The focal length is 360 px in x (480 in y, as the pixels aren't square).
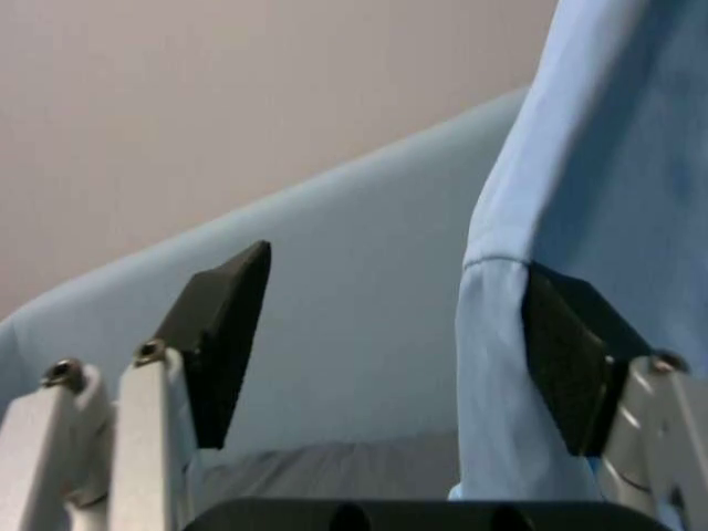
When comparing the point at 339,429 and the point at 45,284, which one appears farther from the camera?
the point at 45,284

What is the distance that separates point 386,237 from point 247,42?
0.408m

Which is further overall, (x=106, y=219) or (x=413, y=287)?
(x=106, y=219)

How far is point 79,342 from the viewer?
804 mm

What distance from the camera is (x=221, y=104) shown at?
740 mm

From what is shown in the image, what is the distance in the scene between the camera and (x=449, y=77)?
64.5 centimetres

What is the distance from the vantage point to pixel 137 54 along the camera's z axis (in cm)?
76.0

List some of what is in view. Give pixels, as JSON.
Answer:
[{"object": "cloth", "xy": [597, 166]}]

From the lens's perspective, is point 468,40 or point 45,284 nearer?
point 468,40

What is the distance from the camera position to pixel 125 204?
2.738 feet

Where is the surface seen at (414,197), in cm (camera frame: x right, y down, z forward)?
(10.4, -8.6, 58.4)

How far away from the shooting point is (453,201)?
56.9 centimetres

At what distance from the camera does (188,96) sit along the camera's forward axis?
0.752 m

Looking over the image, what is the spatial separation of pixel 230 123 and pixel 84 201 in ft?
1.380

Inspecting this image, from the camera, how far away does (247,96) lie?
28.57 inches

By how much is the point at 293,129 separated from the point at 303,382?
0.372 m

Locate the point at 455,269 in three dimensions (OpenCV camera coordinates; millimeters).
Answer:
(171, 2, 584)

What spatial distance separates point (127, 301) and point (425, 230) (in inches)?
24.80
